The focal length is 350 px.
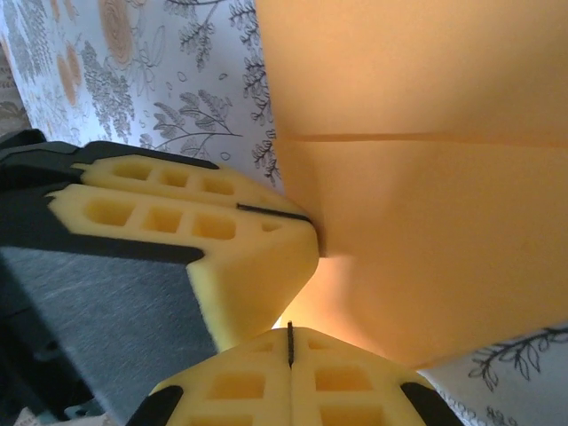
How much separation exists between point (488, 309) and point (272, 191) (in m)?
0.063

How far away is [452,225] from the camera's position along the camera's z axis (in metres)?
0.068

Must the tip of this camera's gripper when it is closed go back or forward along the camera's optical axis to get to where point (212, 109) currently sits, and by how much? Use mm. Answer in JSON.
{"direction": "forward", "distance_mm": 30}

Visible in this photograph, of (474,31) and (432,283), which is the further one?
(432,283)

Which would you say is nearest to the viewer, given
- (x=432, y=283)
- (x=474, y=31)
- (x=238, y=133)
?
(x=474, y=31)

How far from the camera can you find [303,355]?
7.3cm

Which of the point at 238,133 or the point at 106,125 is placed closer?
the point at 238,133

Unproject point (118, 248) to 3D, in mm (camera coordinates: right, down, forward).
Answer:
(-32, 7, 66)

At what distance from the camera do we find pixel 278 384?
63mm

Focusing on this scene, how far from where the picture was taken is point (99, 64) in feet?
0.665

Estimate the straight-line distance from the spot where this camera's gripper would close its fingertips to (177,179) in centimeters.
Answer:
5.7

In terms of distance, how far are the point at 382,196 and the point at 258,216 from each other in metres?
0.031

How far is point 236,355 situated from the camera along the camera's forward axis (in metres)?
0.074

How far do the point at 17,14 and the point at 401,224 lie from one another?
1.498ft

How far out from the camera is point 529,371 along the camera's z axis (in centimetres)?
6.6

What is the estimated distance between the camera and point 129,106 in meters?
0.187

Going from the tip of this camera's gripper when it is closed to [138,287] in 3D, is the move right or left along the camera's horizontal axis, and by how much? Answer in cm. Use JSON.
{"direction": "left", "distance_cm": 3.0}

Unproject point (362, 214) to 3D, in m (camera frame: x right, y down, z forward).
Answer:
(0.019, 0.000, 0.085)

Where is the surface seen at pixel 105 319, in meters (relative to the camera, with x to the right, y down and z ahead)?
(-0.037, 0.022, 0.071)

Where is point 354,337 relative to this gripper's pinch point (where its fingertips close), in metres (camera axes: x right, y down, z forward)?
(0.019, 0.001, 0.008)

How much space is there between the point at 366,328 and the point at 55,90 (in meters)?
0.364

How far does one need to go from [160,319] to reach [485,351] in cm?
6.8

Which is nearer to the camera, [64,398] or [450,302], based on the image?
[450,302]

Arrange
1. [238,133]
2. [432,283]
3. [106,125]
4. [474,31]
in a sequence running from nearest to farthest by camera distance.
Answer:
[474,31] → [432,283] → [238,133] → [106,125]

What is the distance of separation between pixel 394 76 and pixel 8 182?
9.2 centimetres

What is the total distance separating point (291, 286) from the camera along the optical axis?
9.2cm

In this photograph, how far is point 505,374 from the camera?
2.74 inches
